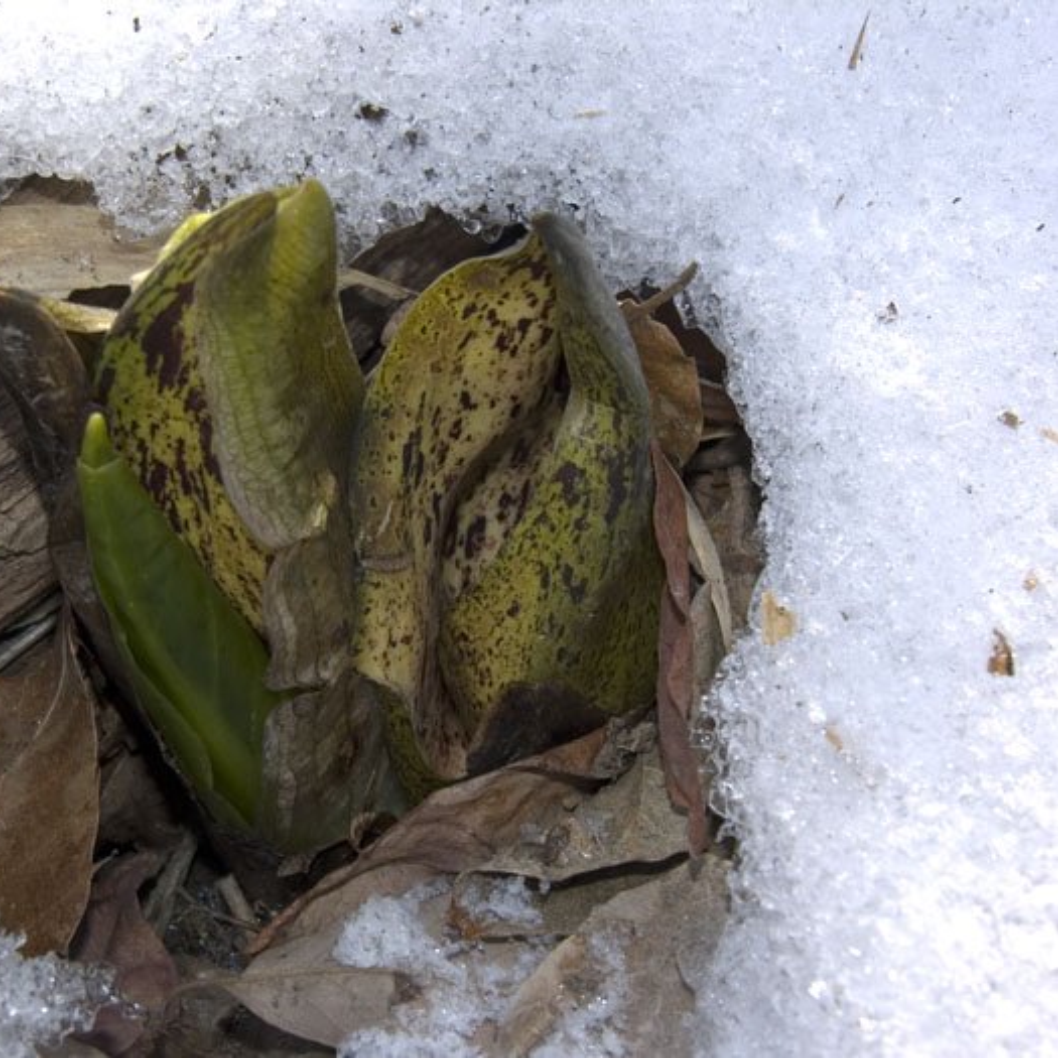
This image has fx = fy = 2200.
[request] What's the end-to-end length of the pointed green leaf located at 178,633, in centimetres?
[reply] Maybe 6.7 cm.
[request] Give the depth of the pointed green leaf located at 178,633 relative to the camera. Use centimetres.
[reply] Close to 34.3 cm.
